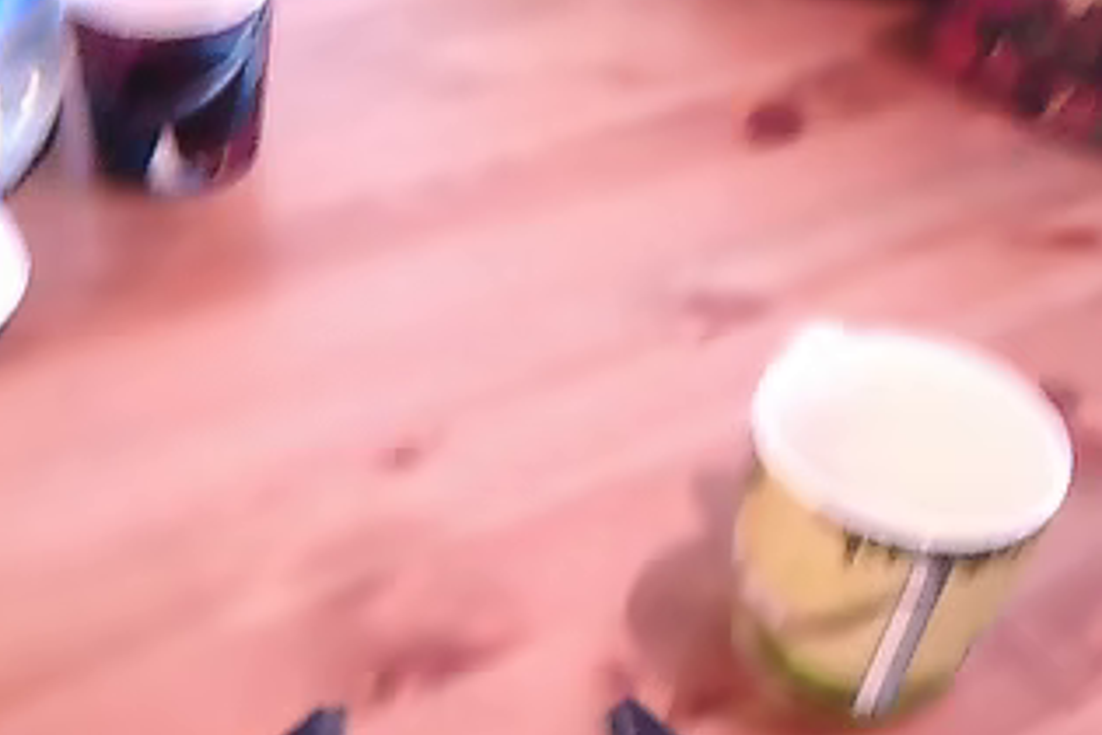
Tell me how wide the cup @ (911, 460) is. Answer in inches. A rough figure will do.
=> Looks like 3 inches.
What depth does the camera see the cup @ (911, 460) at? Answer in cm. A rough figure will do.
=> It's about 46 centimeters away.
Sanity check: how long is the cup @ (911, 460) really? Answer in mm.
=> I'd guess 109 millimeters.
